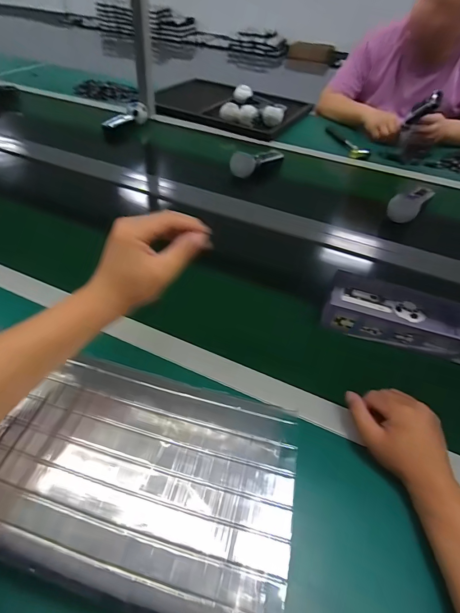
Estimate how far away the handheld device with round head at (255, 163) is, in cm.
88.6
